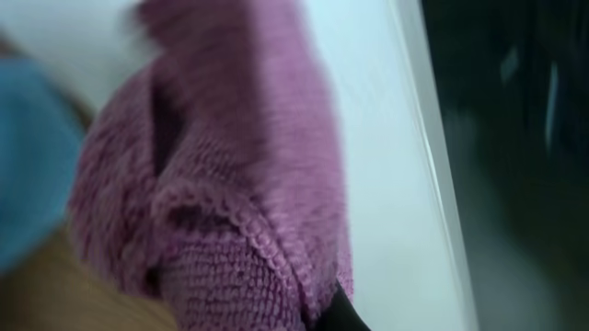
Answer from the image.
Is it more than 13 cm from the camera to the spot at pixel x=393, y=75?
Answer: yes
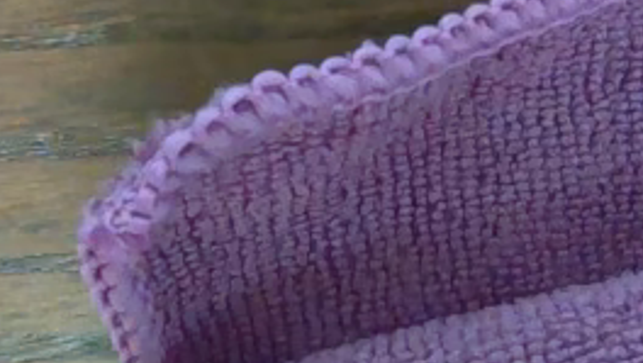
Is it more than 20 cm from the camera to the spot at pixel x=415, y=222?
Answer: no
